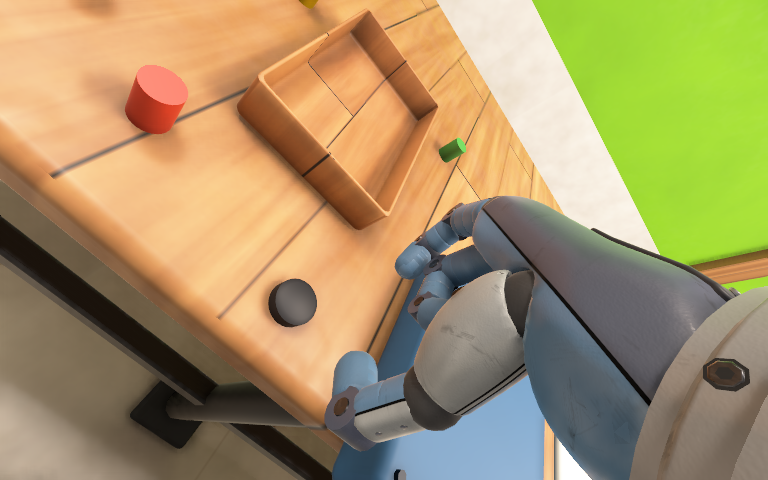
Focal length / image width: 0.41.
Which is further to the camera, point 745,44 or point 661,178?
point 661,178

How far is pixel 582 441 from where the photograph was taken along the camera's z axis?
5.6 cm

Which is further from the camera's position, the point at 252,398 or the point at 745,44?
the point at 745,44

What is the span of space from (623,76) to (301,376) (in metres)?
1.898

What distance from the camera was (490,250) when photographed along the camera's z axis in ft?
0.321

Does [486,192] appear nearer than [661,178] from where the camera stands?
Yes

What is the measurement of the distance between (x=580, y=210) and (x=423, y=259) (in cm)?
213.1

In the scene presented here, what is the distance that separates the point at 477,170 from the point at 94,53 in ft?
1.814

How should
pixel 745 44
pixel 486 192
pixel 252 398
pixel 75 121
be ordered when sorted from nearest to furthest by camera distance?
pixel 75 121 < pixel 252 398 < pixel 486 192 < pixel 745 44

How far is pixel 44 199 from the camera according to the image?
191 millimetres

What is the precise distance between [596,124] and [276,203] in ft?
6.148

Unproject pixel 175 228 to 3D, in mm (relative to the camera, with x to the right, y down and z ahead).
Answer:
(-138, -8, 221)

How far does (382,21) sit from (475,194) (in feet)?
1.075

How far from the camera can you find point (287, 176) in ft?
0.993

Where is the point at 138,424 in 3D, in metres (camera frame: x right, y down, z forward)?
(-0.545, 0.410, 0.740)

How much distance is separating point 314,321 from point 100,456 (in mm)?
765

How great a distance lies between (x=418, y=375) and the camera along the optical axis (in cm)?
9.0

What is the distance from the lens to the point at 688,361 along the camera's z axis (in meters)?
0.045

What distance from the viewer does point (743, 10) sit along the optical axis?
1.258m

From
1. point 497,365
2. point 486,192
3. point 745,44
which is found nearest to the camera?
point 497,365

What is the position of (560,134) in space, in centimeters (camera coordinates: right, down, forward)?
(92.6, -55.3, 174.7)

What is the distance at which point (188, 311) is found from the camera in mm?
219

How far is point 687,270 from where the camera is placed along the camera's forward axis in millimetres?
63
